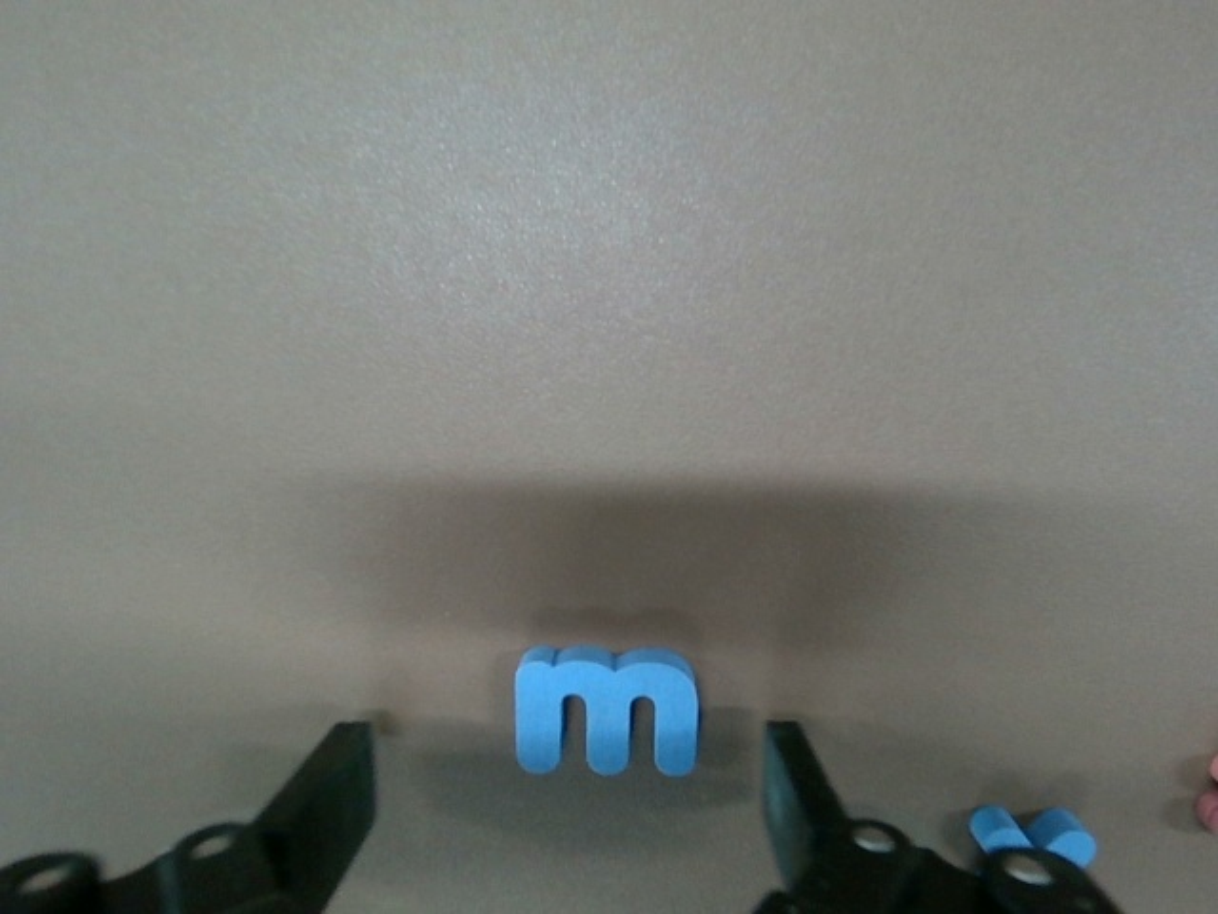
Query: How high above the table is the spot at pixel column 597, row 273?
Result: 0.000 meters
